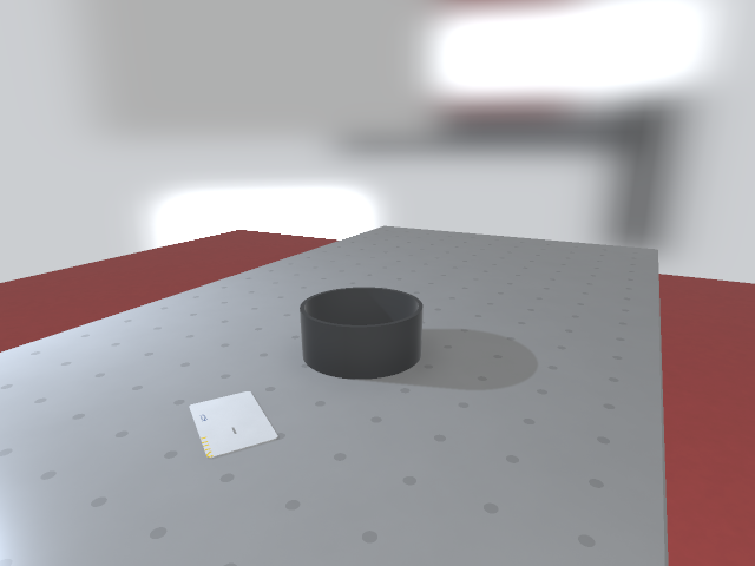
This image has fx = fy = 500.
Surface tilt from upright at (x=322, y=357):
1°
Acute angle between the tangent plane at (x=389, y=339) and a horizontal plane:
90°
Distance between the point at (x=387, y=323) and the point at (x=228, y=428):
16.9cm
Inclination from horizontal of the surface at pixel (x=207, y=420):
0°
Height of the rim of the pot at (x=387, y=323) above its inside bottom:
5.2cm
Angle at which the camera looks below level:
16°
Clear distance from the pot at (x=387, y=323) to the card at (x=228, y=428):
7.0cm
